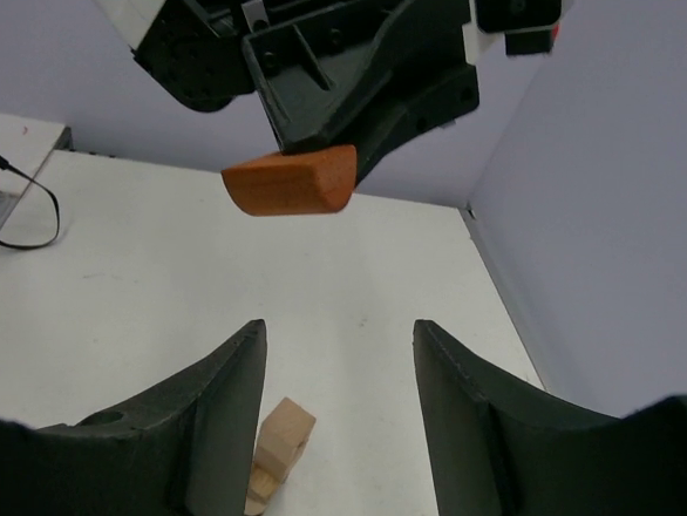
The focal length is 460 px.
Prompt: Can you tell how far the point at 184,307 is from the camera?
[a] 2332 millimetres
[b] 4805 millimetres
[c] 550 millimetres
[d] 1132 millimetres
Response: c

Prompt: need distance the point at 313,497 to the point at 600,270
[a] 796 millimetres
[b] 251 millimetres
[c] 446 millimetres
Response: c

Prompt: Give an estimate of the distance between the point at 82,169 and the point at 587,113.
[a] 1100 millimetres
[b] 1649 millimetres
[c] 490 millimetres
[d] 734 millimetres
Response: d

Prompt: i need the depth for the point at 587,113
[a] 2543 millimetres
[b] 1595 millimetres
[c] 628 millimetres
[d] 1001 millimetres
Response: c

Prompt: What is the depth value of the point at 313,497?
[a] 426 millimetres
[b] 224 millimetres
Response: a

